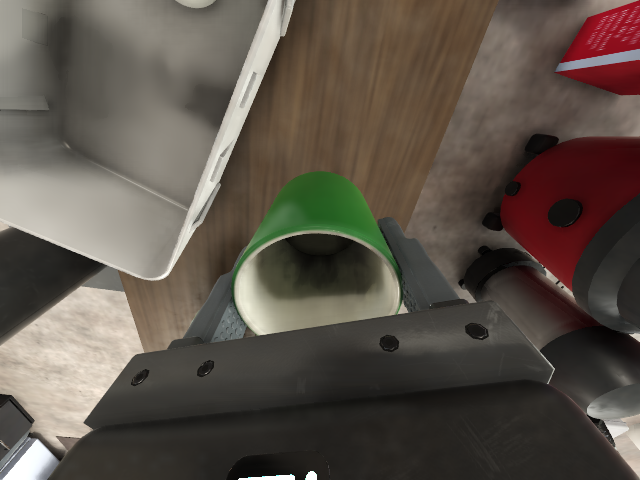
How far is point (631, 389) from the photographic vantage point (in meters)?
0.54

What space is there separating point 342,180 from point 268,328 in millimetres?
103

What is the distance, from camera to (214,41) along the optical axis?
0.868ft

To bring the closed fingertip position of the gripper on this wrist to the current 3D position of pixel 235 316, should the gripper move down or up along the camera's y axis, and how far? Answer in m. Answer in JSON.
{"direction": "down", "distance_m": 0.033}

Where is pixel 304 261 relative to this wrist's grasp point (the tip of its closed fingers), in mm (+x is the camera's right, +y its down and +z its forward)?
(-12, 15, 37)

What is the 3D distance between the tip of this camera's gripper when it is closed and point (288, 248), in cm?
4.4

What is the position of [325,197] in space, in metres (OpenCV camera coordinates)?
(0.003, -0.021, 0.117)

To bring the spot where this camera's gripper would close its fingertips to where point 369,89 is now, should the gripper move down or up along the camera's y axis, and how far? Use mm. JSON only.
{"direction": "up", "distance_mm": 191}

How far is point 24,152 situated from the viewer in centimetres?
28.3

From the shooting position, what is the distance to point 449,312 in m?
0.06

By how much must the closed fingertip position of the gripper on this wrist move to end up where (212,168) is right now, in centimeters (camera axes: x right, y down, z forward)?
(-9.8, -6.9, 5.9)

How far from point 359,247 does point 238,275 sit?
103mm

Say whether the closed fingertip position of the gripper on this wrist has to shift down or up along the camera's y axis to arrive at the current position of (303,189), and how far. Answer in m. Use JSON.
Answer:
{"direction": "up", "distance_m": 0.032}

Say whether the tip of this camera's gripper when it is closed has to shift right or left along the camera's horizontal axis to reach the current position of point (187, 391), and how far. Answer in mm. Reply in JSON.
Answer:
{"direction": "left", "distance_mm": 33}

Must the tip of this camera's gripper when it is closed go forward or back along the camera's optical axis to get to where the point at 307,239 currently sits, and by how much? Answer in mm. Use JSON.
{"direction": "forward", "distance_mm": 39}

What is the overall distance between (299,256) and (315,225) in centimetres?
10.7

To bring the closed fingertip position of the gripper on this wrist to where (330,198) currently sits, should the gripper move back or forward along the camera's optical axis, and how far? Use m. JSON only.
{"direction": "back", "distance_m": 0.038}

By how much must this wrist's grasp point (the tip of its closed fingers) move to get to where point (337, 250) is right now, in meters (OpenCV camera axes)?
(0.016, 0.006, 0.044)

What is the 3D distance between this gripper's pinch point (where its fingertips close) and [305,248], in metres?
0.05

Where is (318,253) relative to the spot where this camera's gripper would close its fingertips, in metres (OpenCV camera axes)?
(0.000, 0.009, 0.046)
